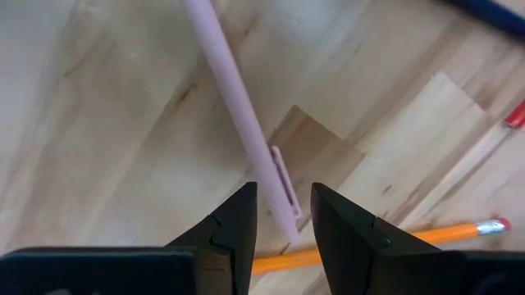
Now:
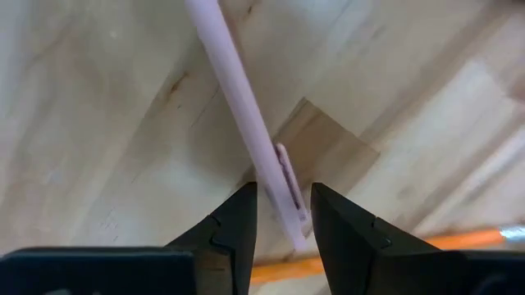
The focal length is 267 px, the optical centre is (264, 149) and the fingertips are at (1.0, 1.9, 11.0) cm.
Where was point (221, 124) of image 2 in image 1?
[222, 129]
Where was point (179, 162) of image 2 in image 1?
[184, 164]
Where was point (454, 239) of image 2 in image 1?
[434, 234]
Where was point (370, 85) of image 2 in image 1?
[352, 95]
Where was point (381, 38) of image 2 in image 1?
[361, 53]
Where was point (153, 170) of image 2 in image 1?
[162, 170]
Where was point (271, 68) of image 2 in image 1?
[266, 81]
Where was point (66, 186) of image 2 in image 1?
[83, 186]
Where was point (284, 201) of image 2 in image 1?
[279, 198]
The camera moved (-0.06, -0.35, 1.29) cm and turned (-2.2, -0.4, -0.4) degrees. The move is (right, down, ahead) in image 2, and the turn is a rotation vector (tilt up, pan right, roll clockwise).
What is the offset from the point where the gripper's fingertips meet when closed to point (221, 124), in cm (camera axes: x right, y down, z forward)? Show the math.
Same point in image 1: (222, 129)
Lens distortion: small
Corrected for the turn = (222, 129) rotated by (2.2, 0.4, 0.4) degrees = (224, 118)
Shift in y = 118 - 124 = -6 px, too small to triangulate
Depth ~ 9.5 cm
Right of the camera = (x - centre x) * depth / focal length = (221 - 264) * 9.5 / 267 = -1.5 cm
Down from the camera = (y - centre y) * depth / focal length = (124 - 149) * 9.5 / 267 = -0.9 cm
Offset = (right, down, depth) - fingertips = (-1.5, -0.9, 9.5) - (1.0, 1.9, 11.0) = (-2.5, -2.8, -1.5) cm
Between the fingers? no
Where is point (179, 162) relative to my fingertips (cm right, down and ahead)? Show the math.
Same point in image 1: (184, 164)
Lens distortion: small
Corrected for the turn = (184, 164) rotated by (2.2, 0.4, 0.4) degrees = (186, 153)
Shift in y = 153 - 162 = -9 px, too small to triangulate
Depth ~ 9.9 cm
Right of the camera = (x - centre x) * depth / focal length = (179 - 264) * 9.9 / 267 = -3.2 cm
Down from the camera = (y - centre y) * depth / focal length = (162 - 149) * 9.9 / 267 = 0.5 cm
Offset = (right, down, depth) - fingertips = (-3.2, 0.5, 9.9) - (1.0, 1.9, 11.0) = (-4.2, -1.4, -1.1) cm
Between the fingers? maybe
